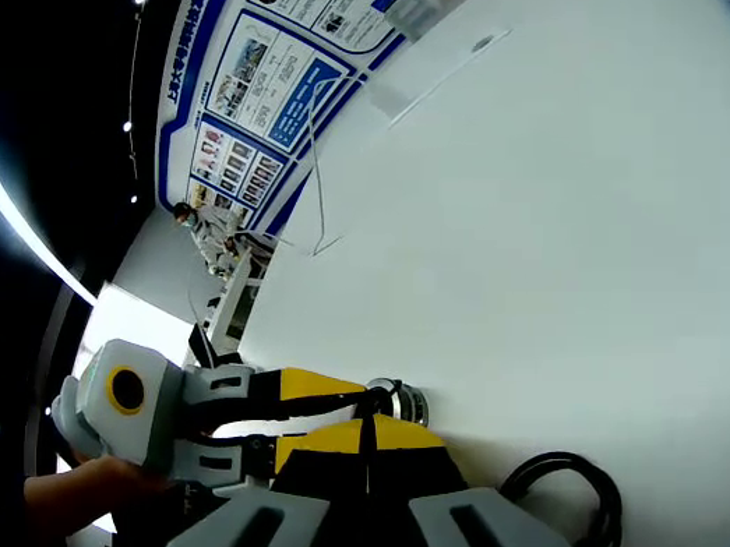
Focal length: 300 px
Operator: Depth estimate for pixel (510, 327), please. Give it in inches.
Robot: approximately 4.6 inches
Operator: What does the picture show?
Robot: A gripper with yellow and black fingers is at a white table, closed around or near a small round metallic object, in a room with posters on the wall.
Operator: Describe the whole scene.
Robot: The view is tilted, with a large white tabletop filling much of the right side and yellow, black and grey gripper parts at the bottom. A round silver object is by the gripper's tips, and a black cable lies nearby on the table. In the background, a person in a face mask is near a wall covered with blue and white posters, under a dark ceiling with lights.
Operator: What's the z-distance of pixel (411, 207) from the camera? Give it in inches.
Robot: approximately 9.8 inches
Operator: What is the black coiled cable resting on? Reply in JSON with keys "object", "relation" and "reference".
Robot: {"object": "black cable", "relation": "on", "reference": "white table"}
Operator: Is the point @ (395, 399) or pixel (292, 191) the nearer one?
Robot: the point @ (395, 399)
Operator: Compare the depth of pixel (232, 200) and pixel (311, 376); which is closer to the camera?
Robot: pixel (311, 376)
